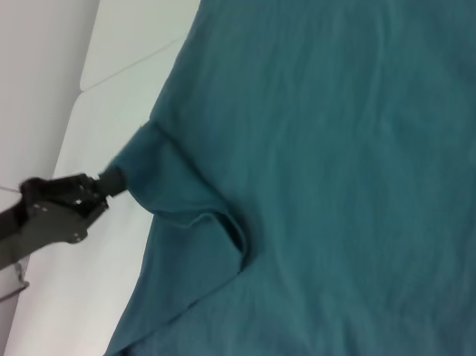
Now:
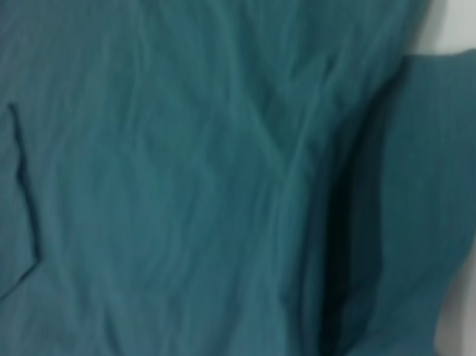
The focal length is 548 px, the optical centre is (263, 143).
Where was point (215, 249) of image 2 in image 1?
out of view
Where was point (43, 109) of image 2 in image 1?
[259, 87]
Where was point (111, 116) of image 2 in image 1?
[344, 96]
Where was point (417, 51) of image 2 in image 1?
out of view
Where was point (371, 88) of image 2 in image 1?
out of view
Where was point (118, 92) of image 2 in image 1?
[354, 68]
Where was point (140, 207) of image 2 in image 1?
[390, 208]
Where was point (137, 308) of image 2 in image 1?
[390, 334]
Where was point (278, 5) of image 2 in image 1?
out of view
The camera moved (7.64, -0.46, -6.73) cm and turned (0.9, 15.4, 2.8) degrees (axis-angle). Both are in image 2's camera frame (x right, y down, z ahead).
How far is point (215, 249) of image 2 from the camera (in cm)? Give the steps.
Same point in image 1: out of view, so can't triangulate
Estimated depth ≈ 34.5 cm
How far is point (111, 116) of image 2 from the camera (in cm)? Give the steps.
Same point in image 1: (344, 96)
Lens distortion: small
With the camera's turn undone = (344, 96) rotated by (-0.9, -15.4, -2.8) degrees = (194, 105)
Parallax in x = 194 - 111 = 83 px
Pixels from centre = 194 - 263 = -69 px
Depth = (focal length × move right - pixels from centre × move ahead) / parallax = (548 × 7.64 - (-69) × (-6.73)) / 83 = (4186.72 - 464.37) / 83 = 3722.35 / 83 = 44.8 cm
